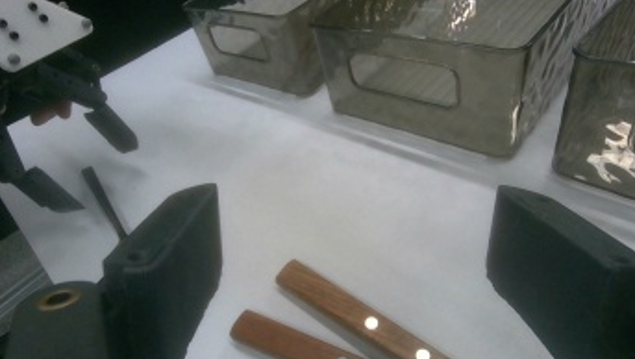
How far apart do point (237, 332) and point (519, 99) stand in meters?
0.196

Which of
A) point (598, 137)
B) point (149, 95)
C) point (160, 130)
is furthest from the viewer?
point (149, 95)

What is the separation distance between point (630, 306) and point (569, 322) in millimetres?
11

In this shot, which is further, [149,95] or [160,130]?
[149,95]

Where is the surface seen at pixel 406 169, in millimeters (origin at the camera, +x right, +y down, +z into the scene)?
(59, -7, 269)

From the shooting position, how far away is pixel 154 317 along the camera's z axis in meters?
0.065

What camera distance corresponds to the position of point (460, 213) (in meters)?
0.232

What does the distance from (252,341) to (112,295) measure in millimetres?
142

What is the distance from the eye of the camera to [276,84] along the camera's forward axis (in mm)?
381

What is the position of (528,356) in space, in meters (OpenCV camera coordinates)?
(0.090, 0.075, 0.169)

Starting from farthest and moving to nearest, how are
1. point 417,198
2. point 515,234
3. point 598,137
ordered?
point 417,198, point 598,137, point 515,234

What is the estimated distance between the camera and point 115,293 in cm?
6.4

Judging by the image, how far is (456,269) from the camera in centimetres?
20.7

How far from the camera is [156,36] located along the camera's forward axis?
112.2 cm

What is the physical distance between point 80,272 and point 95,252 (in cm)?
1.7

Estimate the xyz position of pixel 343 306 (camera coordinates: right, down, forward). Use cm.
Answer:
(1.2, 6.1, 19.4)

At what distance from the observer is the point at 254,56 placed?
375 millimetres

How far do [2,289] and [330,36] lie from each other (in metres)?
1.352

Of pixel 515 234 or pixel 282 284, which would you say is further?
pixel 282 284

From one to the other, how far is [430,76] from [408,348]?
23.9 cm

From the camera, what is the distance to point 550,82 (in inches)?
10.19

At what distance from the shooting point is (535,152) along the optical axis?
0.253m

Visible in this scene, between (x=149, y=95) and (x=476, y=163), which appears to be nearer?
(x=476, y=163)
